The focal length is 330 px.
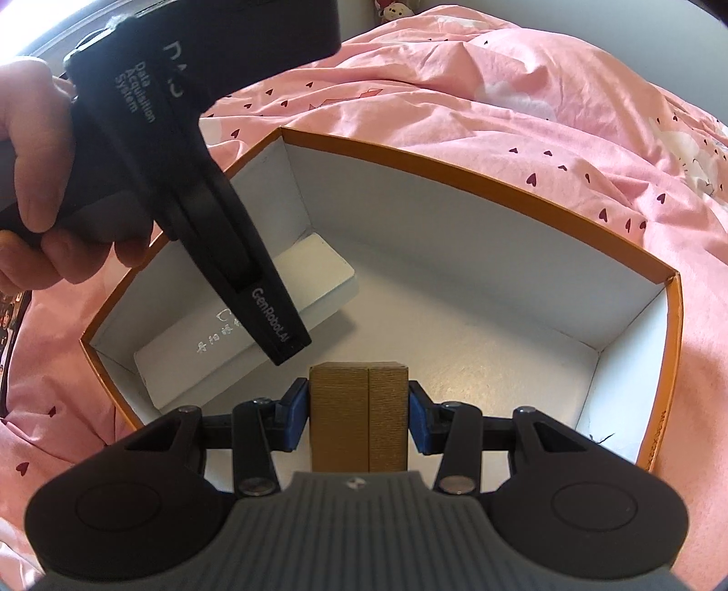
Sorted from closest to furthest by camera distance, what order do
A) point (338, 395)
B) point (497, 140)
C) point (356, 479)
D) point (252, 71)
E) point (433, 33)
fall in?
point (356, 479)
point (252, 71)
point (338, 395)
point (497, 140)
point (433, 33)

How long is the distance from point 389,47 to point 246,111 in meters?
0.28

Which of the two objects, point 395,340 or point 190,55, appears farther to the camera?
point 395,340

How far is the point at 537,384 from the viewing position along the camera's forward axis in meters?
0.22

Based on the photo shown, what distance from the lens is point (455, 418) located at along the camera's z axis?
0.284ft

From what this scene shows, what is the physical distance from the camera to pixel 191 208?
0.10 metres

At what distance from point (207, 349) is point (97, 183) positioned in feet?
0.44

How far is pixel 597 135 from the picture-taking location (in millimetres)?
343

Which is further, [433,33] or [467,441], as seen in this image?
[433,33]

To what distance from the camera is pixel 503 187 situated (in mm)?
175

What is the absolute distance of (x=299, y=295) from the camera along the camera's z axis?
0.21m

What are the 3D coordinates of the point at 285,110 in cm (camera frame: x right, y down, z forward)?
(-10.8, -29.5, 44.7)

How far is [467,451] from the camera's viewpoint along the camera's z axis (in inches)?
2.70

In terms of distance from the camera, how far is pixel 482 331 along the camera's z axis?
25.2 centimetres

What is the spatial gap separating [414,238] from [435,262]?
26 mm

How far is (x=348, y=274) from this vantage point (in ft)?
0.72

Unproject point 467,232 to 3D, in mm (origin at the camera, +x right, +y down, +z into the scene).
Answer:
(74, -50, 219)

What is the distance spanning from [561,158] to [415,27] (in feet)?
2.13

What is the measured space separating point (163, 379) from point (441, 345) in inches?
7.79

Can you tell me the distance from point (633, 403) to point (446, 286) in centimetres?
17.5

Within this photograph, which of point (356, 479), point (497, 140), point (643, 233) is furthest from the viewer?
point (497, 140)

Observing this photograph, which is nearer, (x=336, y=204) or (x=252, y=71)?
(x=252, y=71)

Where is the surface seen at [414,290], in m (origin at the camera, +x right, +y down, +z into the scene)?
(0.047, -0.013, 0.278)
